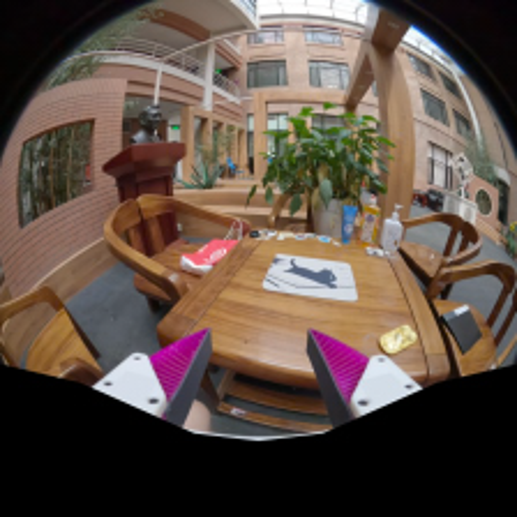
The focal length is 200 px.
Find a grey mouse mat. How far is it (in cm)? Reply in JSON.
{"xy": [308, 282], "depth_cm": 54.9}
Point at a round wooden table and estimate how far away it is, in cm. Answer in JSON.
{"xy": [266, 335], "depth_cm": 38.5}
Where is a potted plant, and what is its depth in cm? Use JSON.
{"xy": [324, 162], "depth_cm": 106.2}
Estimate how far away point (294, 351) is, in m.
0.347
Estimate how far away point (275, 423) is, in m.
0.536
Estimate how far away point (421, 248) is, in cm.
116.6
